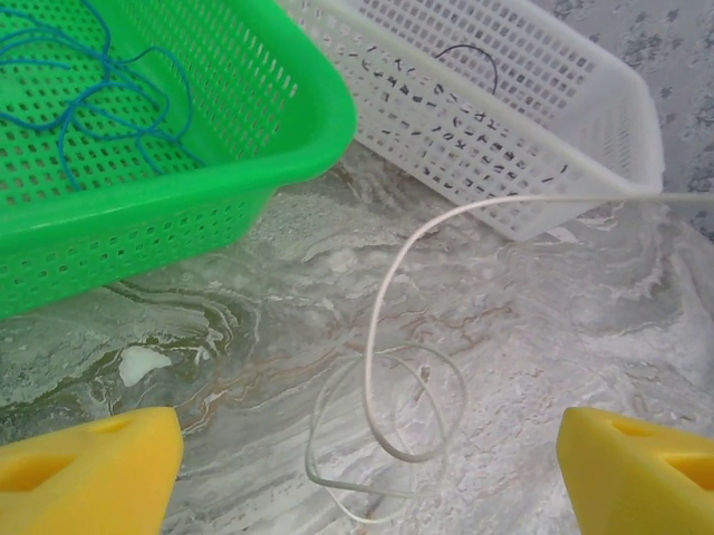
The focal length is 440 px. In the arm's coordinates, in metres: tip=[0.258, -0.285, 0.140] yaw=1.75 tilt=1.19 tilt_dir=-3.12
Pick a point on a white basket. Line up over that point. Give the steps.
White basket: pixel (491, 167)
Spot straight below the gripper: below the image
Gap right in the image ≈ 0.117 m
Gap up in the image ≈ 0.223 m
Image right, in the arm's axes = (cos(yaw), sin(yaw)) = (cos(1.75), sin(1.75)) = (-0.178, 0.984)
Image up, in the arm's axes = (-sin(yaw), cos(yaw)) = (-0.984, -0.178)
Move = gap right · image right + gap up · image up = 0.117 · (-0.178, 0.984) + 0.223 · (-0.984, -0.178) = (-0.240, 0.075) m
New position = tip + move = (0.258, -0.285) + (-0.240, 0.075) = (0.018, -0.210) m
Length of the move = √((-0.240)² + 0.075²) = 0.251 m
Already lined up (within 0.02 m)? 0.251 ≥ 0.02, so no
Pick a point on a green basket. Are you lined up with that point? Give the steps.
Green basket: pixel (325, 112)
Spot straight below the gripper: below the image
Gap right in the image ≈ -0.012 m
Gap up in the image ≈ 0.162 m
Image right, in the arm's axes = (cos(yaw), sin(yaw)) = (cos(1.75), sin(1.75)) = (-0.178, 0.984)
Image up, in the arm's axes = (-sin(yaw), cos(yaw)) = (-0.984, -0.178)
Move = gap right · image right + gap up · image up = -0.012 · (-0.178, 0.984) + 0.162 · (-0.984, -0.178) = (-0.157, -0.041) m
New position = tip + move = (0.258, -0.285) + (-0.157, -0.041) = (0.101, -0.326) m
Length of the move = √((-0.157)² + (-0.041)²) = 0.162 m
Lined up (within 0.02 m)? 0.162 ≥ 0.02, so no
